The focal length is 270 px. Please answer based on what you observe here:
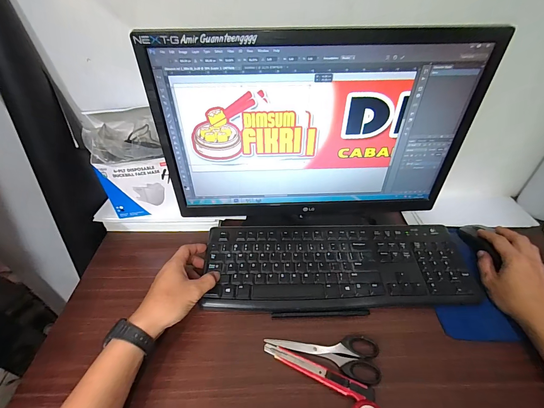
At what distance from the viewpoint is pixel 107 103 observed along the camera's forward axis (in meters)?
0.452

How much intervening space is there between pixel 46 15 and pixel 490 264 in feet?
2.534

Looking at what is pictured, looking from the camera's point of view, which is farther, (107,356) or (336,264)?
(336,264)

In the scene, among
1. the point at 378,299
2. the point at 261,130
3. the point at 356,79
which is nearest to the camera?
the point at 356,79

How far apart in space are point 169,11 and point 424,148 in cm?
44.7

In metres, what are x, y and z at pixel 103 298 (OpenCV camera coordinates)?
(-0.268, 0.151, 0.426)

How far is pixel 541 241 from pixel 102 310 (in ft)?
2.662

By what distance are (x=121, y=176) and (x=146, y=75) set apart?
18.7cm

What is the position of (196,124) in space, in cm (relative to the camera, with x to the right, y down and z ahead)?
(-10.2, -10.8, 36.5)

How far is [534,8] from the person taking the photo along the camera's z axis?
0.419 meters

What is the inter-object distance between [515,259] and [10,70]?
0.788m

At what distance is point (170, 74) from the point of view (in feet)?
1.068

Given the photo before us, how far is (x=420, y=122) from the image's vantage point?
1.221ft

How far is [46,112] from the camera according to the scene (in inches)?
16.88

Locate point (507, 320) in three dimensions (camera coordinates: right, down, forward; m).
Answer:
(0.347, 0.172, 0.394)

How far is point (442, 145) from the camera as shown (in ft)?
1.302

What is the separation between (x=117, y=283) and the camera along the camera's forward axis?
1.490 ft

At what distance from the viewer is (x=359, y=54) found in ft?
1.040

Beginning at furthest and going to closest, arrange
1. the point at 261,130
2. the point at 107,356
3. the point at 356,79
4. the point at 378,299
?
the point at 378,299, the point at 261,130, the point at 356,79, the point at 107,356

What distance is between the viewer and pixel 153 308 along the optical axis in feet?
1.101

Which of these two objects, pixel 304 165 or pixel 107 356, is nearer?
pixel 107 356

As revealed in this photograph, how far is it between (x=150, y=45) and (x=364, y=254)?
1.408 ft

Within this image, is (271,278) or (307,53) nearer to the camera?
(307,53)
